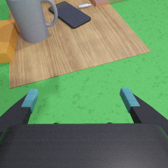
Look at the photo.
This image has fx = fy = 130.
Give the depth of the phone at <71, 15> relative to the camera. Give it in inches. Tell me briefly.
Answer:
From the lens, the phone at <71, 15> is about 16.7in away.
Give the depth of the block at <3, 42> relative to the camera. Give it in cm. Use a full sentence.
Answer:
Along the camera's viewing axis, the block at <3, 42> is 32.1cm out.
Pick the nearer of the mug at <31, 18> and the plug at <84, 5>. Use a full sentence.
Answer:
Between the mug at <31, 18> and the plug at <84, 5>, the one that comes first in depth is the mug.
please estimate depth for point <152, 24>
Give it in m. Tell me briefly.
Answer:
From the lens, point <152, 24> is about 0.405m away.
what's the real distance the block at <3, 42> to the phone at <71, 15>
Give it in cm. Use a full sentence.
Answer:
The direct distance between the block at <3, 42> and the phone at <71, 15> works out to 22.7cm.
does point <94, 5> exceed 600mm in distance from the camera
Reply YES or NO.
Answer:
NO.
